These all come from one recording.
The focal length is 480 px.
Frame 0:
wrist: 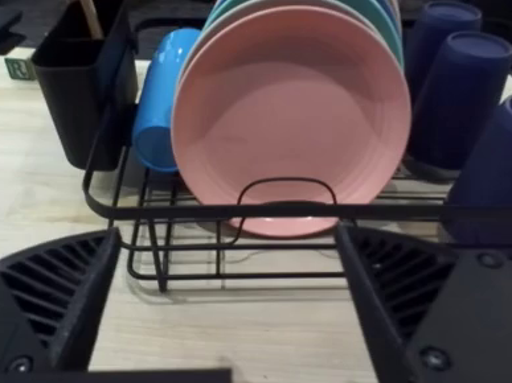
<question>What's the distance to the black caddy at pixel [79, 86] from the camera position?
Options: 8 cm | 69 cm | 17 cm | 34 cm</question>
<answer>34 cm</answer>
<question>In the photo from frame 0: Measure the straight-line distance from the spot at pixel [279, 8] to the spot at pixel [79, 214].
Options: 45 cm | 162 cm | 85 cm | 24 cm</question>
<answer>24 cm</answer>
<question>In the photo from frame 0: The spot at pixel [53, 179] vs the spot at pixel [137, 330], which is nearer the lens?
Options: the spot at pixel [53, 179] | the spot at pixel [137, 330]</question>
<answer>the spot at pixel [137, 330]</answer>
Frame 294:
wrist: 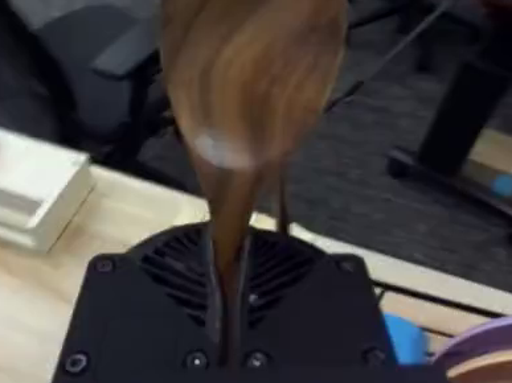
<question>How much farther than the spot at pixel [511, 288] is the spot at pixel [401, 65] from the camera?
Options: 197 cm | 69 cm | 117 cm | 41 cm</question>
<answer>69 cm</answer>
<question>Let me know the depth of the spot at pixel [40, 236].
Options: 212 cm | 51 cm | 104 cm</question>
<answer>51 cm</answer>
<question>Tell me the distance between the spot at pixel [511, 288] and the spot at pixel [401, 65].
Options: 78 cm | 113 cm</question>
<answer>113 cm</answer>
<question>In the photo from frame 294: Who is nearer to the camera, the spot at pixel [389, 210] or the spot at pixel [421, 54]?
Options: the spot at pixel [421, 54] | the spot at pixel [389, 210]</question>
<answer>the spot at pixel [389, 210]</answer>
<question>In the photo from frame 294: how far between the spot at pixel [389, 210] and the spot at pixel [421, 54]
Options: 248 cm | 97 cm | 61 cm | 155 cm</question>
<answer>97 cm</answer>
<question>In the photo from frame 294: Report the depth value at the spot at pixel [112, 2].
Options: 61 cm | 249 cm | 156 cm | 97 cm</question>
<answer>249 cm</answer>
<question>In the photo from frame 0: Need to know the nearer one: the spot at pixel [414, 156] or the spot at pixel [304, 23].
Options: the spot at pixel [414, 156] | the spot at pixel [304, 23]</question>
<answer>the spot at pixel [304, 23]</answer>
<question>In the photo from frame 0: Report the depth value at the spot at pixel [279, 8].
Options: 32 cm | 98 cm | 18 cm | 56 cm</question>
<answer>32 cm</answer>
